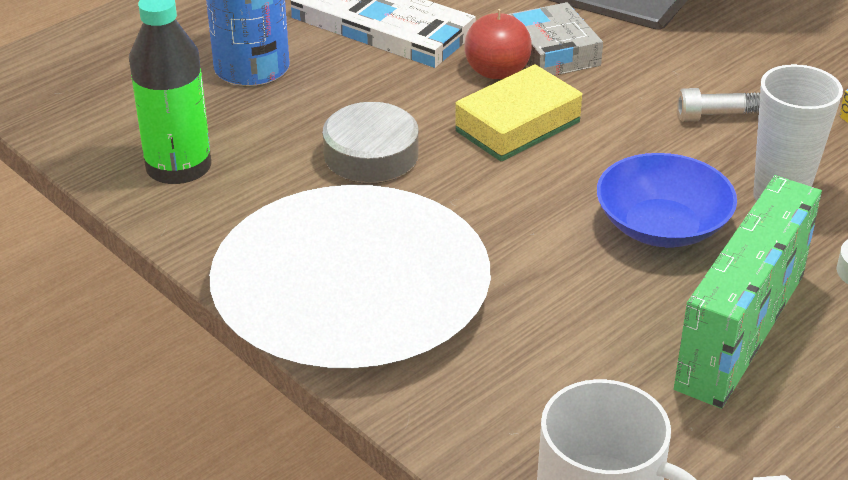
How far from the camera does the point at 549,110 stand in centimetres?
130.2

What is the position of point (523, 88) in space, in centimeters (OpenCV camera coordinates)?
(9.2, -14.0, 132.7)

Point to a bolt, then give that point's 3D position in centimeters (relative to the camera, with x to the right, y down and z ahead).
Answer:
(714, 104), at (26.8, -12.5, 132.8)

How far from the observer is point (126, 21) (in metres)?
1.485

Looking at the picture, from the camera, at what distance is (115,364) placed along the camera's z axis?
2.061 metres

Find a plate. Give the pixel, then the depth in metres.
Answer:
(350,276), 1.167 metres

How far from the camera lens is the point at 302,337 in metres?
1.107

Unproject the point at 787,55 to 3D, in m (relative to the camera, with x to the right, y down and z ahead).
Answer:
(0.361, -0.183, 1.433)

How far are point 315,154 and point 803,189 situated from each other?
17.18 inches

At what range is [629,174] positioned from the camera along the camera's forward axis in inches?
48.96

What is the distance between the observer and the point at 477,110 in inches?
51.15

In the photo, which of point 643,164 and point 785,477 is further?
point 643,164

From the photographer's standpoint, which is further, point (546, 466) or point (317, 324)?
point (317, 324)

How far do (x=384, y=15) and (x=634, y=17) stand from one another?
256mm

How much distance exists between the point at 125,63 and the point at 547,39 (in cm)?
41.6

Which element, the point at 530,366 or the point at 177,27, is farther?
the point at 177,27

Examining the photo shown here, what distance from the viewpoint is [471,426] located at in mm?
1044

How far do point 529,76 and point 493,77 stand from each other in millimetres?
51

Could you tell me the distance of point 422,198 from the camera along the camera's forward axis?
1217 millimetres
